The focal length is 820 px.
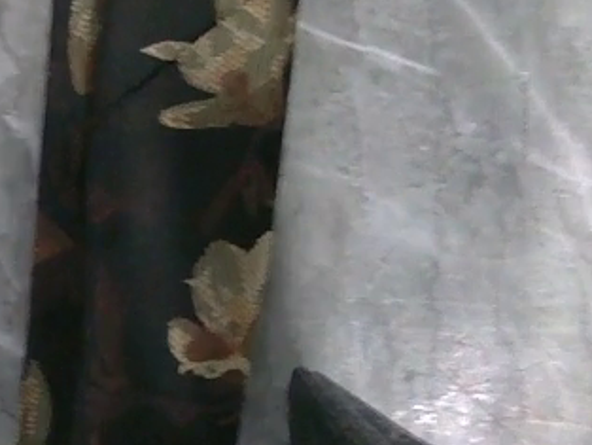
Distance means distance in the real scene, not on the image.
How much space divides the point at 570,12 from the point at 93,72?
0.08 metres

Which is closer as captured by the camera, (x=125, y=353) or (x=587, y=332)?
(x=125, y=353)

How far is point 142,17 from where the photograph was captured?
13.5cm

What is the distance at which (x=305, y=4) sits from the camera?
0.496 feet

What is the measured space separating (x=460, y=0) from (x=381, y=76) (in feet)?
0.06

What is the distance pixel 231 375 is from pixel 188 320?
0.01 meters

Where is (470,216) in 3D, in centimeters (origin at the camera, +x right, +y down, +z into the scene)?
(3.0, -0.1, 15.7)

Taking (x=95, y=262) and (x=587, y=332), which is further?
(x=587, y=332)

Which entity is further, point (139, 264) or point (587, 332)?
point (587, 332)

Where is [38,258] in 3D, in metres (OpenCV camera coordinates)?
(-0.047, 0.006, 0.143)

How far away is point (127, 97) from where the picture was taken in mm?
135

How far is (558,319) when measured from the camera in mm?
160

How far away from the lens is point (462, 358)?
0.16m

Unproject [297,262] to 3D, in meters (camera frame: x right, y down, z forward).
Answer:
(0.000, 0.007, 0.154)

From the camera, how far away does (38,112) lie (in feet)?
0.48

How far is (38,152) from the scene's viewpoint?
146 mm

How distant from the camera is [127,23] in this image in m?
0.13

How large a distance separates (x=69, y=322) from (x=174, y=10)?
57 mm

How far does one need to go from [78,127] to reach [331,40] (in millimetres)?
48

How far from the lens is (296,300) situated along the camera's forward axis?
0.15m
